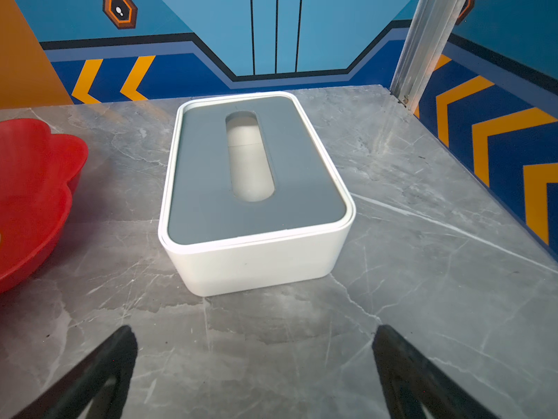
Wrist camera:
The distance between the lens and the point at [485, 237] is 22.1 centimeters.
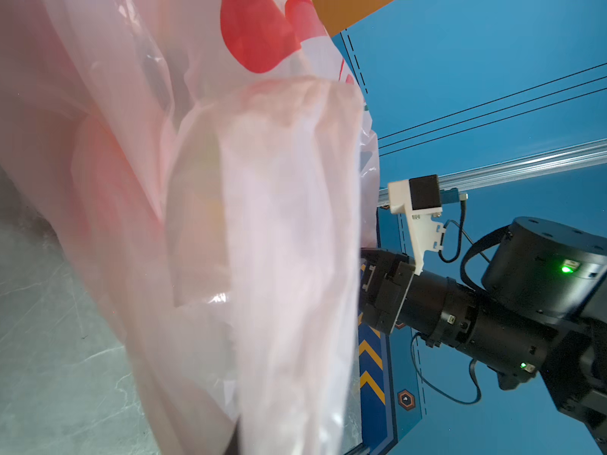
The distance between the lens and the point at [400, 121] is 72.7 centimeters.
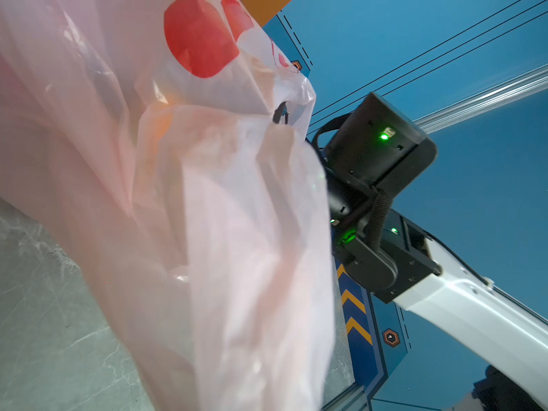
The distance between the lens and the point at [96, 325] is 20.7 centimeters.
